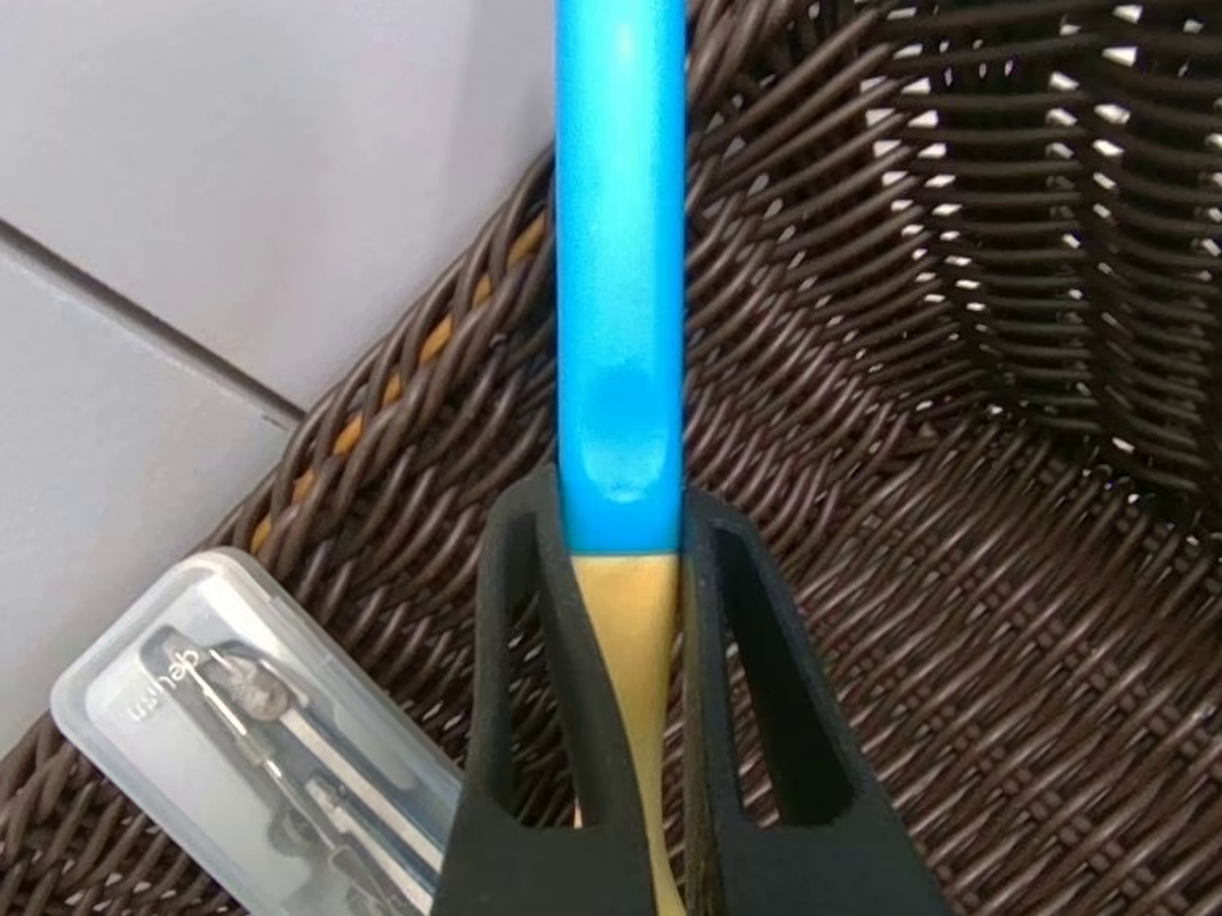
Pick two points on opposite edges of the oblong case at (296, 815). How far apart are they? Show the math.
Actual size ≈ 3.7 cm
Edge pixels: (222, 885), (404, 715)
Size in pixels = √((404 − 222)² + (885 − 715)²) = 249 px
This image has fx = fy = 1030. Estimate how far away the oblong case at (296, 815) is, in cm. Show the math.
Depth = focal length × actual size ÷ size in pixels = 1030 × 3.7 ÷ 249 = 15.3 cm
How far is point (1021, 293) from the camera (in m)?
0.18
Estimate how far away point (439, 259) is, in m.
0.17
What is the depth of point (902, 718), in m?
0.20
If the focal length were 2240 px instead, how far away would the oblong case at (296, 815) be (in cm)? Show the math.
Depth = focal length × actual size ÷ size in pixels = 2240 × 3.7 ÷ 249 = 33.3 cm
